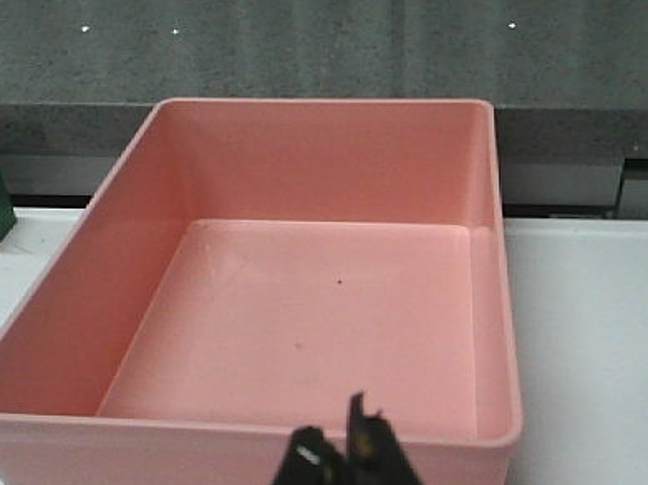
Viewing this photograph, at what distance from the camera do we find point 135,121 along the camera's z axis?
2.059 feet

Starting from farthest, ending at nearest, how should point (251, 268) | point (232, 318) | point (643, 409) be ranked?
point (251, 268), point (232, 318), point (643, 409)

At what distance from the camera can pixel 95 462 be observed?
0.358m

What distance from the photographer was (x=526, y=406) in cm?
47.6

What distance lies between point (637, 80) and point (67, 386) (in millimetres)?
460

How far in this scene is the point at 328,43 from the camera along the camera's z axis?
27.89 inches

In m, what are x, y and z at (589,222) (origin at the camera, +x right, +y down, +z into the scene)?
(0.203, -0.015, 0.625)

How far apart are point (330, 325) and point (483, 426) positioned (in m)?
0.138

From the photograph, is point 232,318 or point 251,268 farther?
point 251,268

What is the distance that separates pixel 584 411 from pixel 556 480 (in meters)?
0.056

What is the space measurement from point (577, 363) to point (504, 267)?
13.1cm

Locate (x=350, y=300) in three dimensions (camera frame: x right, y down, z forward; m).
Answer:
(0.018, 0.040, 0.559)

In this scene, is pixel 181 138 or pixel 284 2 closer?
pixel 181 138

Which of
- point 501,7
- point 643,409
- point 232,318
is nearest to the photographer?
point 643,409

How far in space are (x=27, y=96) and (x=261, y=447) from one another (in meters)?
0.413

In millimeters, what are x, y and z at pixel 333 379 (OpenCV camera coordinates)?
(6, 84, 497)

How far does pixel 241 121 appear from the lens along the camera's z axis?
1.967 feet

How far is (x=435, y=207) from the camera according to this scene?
62.2cm

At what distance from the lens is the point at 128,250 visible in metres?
0.529

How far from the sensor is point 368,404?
0.479 metres

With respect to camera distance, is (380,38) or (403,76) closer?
(403,76)

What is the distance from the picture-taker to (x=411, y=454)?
32.9 centimetres

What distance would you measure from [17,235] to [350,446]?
59.8cm
